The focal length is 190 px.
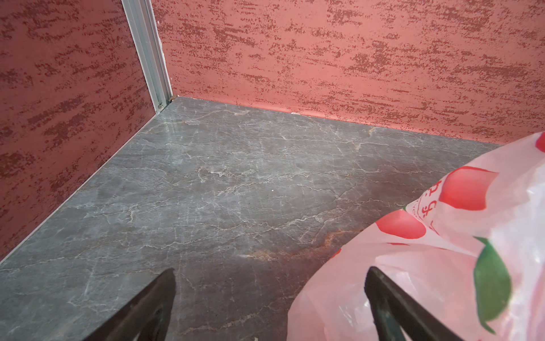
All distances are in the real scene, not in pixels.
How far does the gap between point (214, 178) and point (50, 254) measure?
0.552ft

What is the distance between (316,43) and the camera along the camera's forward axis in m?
0.357

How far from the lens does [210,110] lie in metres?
0.393

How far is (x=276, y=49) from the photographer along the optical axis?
14.60 inches

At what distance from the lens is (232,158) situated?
0.300m

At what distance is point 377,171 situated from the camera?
0.312 m

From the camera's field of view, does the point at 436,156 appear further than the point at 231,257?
Yes

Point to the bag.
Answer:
(442, 251)

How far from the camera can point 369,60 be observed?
36.6cm

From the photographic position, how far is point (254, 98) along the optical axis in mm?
442

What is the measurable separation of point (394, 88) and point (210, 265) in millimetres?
446

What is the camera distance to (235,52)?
38.3cm

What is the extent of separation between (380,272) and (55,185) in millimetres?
384

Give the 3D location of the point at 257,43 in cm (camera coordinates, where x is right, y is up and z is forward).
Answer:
(-2.4, 22.6, 36.9)

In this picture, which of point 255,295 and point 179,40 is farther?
point 179,40

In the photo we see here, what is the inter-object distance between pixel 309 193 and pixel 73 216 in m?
0.275

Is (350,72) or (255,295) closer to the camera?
(255,295)

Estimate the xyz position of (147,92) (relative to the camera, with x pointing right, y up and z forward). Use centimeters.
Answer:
(-26.7, 15.5, 41.5)
